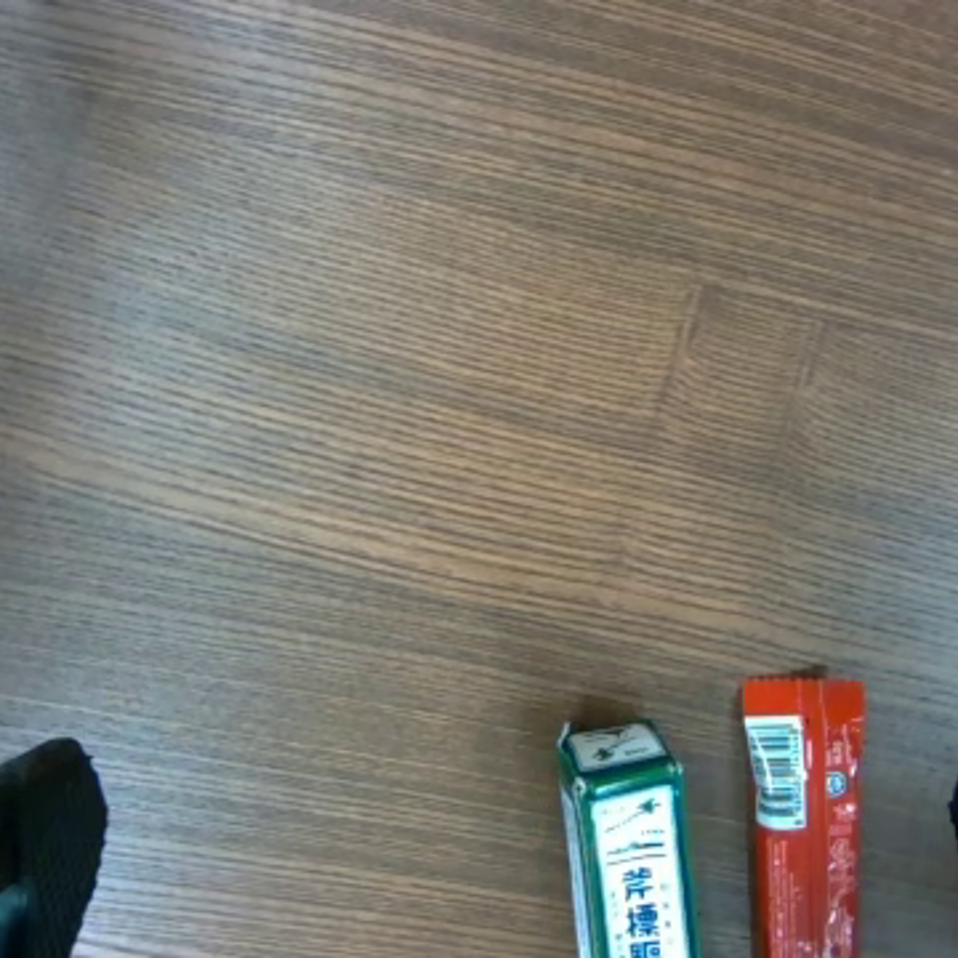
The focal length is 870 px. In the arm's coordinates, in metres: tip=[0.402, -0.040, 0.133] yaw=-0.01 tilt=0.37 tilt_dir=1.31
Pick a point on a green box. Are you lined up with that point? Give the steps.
Green box: pixel (624, 781)
Going straight down, the gripper lands at: (478, 552)
Gap right in the picture ≈ 0.038 m
Gap up in the picture ≈ -0.056 m
Picture right, in the arm's axes = (cos(yaw), sin(yaw)) = (cos(-0.01), sin(-0.01)) = (1.000, -0.010)
Picture up, in the arm's axes = (-sin(yaw), cos(yaw)) = (0.010, 1.000)
Move = gap right × picture right + gap up × picture up = 0.038 × (1.000, -0.010) + (-0.056) × (0.010, 1.000) = (0.037, -0.056) m
Goal = tip + move = (0.402, -0.040) + (0.037, -0.056) = (0.439, -0.096) m
Length of the move = √(0.037² + (-0.056)²) = 0.067 m
Lined up (within 0.02 m)? 0.067 ≥ 0.02, so no
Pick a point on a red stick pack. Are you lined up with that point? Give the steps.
Red stick pack: pixel (802, 709)
Going straight down, the gripper lands at: (478, 552)
Gap right in the picture ≈ 0.093 m
Gap up in the picture ≈ -0.045 m
Picture right, in the arm's axes = (cos(yaw), sin(yaw)) = (cos(-0.01), sin(-0.01)) = (1.000, -0.010)
Picture up, in the arm's axes = (-sin(yaw), cos(yaw)) = (0.010, 1.000)
Move = gap right × picture right + gap up × picture up = 0.093 × (1.000, -0.010) + (-0.045) × (0.010, 1.000) = (0.093, -0.046) m
Goal = tip + move = (0.402, -0.040) + (0.093, -0.046) = (0.495, -0.086) m
Length of the move = √(0.093² + (-0.046)²) = 0.104 m
Lined up (within 0.02 m)? 0.104 ≥ 0.02, so no
